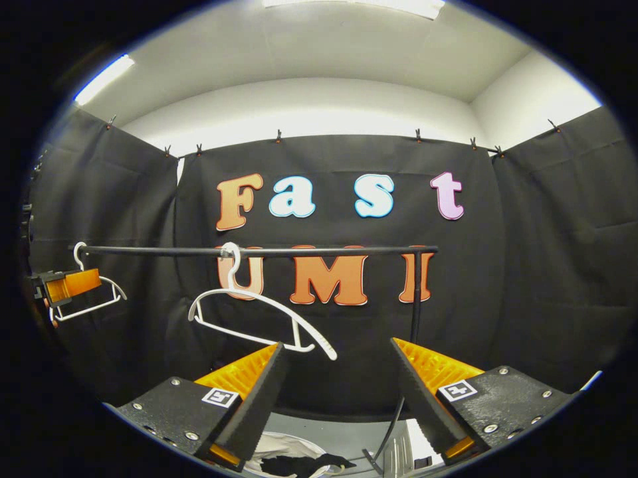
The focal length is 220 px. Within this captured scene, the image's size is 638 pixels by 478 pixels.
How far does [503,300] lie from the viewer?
2.803ft

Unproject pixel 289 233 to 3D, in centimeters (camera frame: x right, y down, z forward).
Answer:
(-14.6, -3.2, 103.5)

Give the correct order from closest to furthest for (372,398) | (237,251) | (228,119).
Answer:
(237,251) < (372,398) < (228,119)

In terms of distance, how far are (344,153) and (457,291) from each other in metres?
1.072

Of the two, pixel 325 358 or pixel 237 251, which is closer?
pixel 237 251

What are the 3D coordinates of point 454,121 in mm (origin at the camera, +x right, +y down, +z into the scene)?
(1106, -1127, 1219)

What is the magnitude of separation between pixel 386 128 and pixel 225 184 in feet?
3.697

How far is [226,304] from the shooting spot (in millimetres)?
1096

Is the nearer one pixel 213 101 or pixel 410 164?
pixel 410 164

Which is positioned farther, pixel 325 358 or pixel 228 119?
pixel 228 119

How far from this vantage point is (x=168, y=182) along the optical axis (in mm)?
1018

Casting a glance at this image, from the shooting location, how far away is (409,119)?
4.041ft

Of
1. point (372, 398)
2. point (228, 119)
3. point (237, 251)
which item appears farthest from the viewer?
point (228, 119)

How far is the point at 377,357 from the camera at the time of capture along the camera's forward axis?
3.035 feet

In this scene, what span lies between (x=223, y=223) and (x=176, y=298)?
22.61 inches

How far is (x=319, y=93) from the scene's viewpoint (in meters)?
1.369

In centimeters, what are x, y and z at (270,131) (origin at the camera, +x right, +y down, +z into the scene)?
(-34.1, -84.1, 125.1)

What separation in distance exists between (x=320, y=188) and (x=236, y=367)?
1047mm

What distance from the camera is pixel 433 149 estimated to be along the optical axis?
3.506ft

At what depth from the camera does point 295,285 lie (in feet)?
3.305

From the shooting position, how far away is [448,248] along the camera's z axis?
96.2cm

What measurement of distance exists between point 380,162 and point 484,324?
1.264 metres

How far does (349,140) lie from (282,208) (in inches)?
24.05
